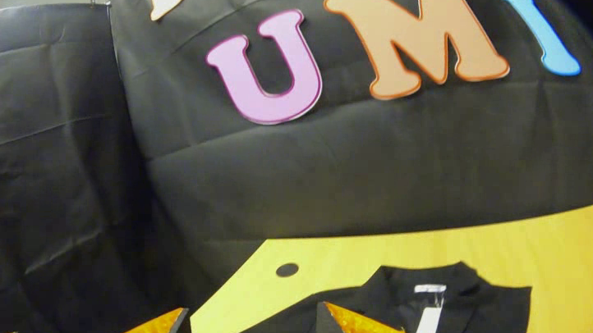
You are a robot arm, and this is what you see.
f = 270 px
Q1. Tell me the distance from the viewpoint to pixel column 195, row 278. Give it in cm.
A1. 104 cm.

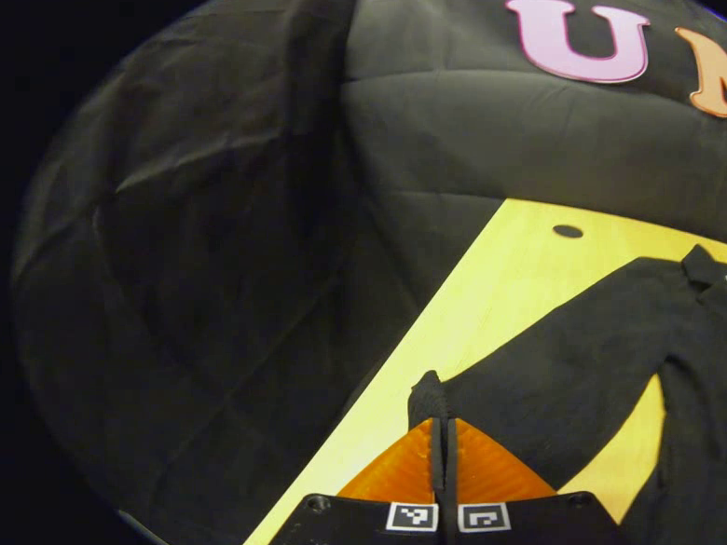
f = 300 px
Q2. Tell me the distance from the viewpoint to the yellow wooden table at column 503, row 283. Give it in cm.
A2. 30 cm.

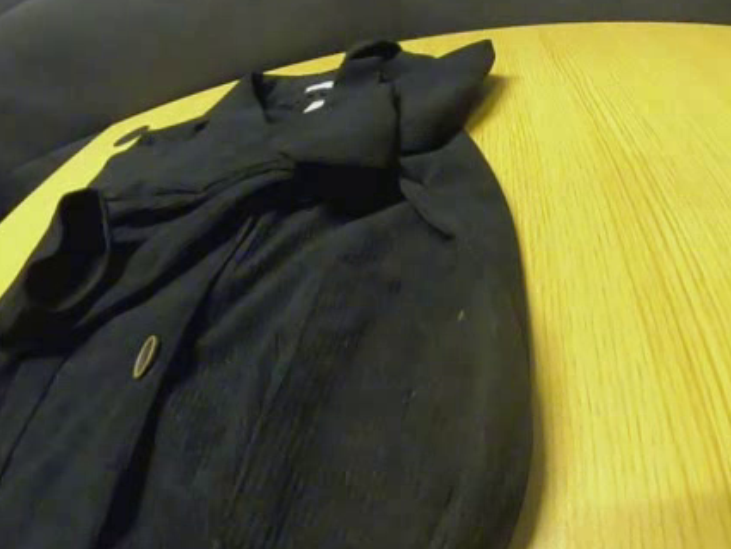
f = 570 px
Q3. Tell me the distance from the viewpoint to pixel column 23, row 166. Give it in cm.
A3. 103 cm.

